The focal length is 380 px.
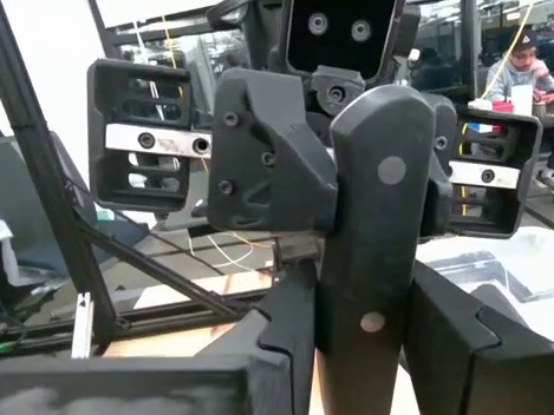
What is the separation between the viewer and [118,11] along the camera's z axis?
10.643 ft

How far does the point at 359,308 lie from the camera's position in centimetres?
8.6

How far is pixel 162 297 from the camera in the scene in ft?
2.79

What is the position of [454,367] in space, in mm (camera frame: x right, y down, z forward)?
(30, 28, 62)

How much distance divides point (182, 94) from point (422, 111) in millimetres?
111

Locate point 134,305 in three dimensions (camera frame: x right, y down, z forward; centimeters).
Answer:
(-29.3, 20.5, 83.5)

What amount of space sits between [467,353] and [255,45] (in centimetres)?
20.8

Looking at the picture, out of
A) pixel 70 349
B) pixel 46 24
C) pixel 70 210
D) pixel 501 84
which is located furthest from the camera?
pixel 46 24

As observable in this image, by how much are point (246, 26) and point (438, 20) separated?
12.930ft

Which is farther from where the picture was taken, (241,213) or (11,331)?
(11,331)

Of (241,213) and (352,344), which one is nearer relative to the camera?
(352,344)

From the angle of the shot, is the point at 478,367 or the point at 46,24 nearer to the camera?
the point at 478,367

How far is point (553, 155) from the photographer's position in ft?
9.58

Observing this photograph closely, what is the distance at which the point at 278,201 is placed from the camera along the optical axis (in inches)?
4.50

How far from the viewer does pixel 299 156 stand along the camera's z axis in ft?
0.32

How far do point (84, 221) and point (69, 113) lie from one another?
2960 millimetres

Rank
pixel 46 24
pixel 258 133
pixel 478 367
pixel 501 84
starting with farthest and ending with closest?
pixel 46 24 > pixel 501 84 > pixel 258 133 > pixel 478 367

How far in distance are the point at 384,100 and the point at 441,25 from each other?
4.09 m

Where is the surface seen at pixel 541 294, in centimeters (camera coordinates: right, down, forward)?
(42.5, 14.0, 56.6)

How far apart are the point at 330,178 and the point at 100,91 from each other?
105mm

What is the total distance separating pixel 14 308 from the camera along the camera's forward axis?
2304 millimetres

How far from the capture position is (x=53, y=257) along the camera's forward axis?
85.52 inches

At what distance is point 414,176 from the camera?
0.255ft
